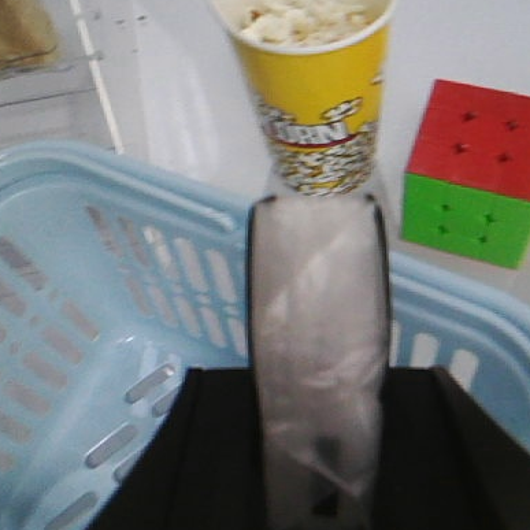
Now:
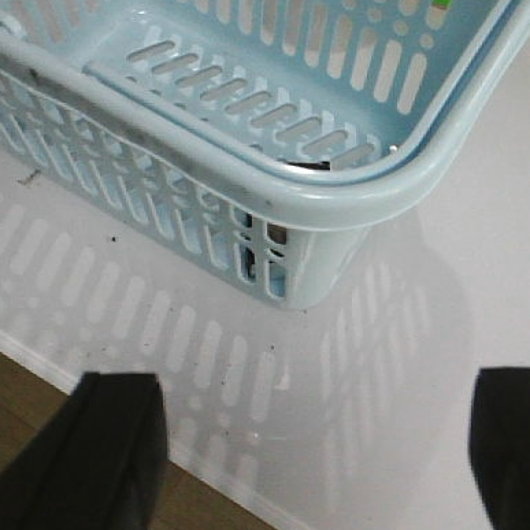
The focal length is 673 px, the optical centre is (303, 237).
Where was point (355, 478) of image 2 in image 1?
out of view
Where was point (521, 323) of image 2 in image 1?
out of view
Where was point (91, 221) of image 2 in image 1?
out of view
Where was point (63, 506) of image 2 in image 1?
on the gripper
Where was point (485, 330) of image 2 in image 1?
out of view
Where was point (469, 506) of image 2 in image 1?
out of view
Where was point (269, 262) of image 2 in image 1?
out of view
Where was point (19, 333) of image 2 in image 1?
out of view
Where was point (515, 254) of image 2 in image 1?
out of view
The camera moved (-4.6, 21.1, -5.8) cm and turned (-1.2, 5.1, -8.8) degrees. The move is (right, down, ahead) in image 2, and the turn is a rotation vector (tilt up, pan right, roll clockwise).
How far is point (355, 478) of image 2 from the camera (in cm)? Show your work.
Match in image 1: out of view, so can't triangulate
Depth ~ 37.9 cm
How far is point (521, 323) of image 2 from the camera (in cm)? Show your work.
Match in image 1: out of view, so can't triangulate
Depth ~ 43.5 cm
